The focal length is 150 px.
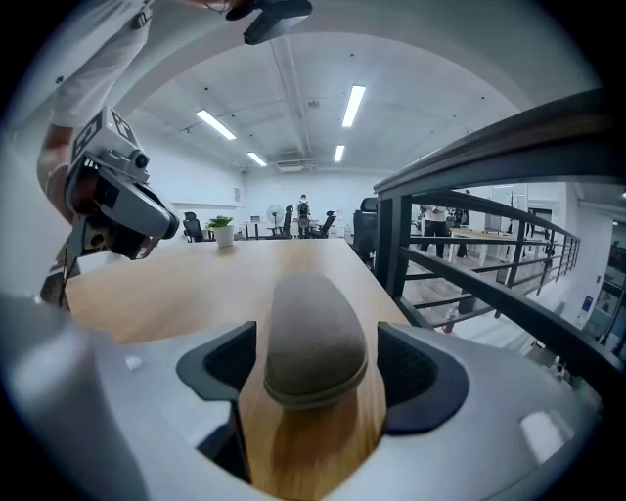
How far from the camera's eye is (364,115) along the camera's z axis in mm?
2902

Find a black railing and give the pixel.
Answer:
(460, 246)

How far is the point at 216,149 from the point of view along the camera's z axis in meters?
3.50

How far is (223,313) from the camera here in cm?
19.0

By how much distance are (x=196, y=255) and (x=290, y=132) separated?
15.338 feet

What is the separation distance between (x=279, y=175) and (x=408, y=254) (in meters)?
6.31

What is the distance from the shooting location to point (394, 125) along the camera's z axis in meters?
3.13

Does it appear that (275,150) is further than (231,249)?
Yes

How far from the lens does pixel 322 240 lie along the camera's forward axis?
763 millimetres

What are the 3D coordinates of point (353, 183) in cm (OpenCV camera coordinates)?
(152.9, -261.4, 547.5)

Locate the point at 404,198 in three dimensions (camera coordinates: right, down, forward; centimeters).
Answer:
(26.9, -15.4, 39.2)

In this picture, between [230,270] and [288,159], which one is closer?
[230,270]

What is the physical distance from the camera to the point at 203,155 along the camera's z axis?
3307 millimetres

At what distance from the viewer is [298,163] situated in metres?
5.20

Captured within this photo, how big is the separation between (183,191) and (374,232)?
4377mm

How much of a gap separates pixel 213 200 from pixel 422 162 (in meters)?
5.36

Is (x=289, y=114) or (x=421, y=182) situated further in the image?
(x=289, y=114)

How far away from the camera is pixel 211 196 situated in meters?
3.98
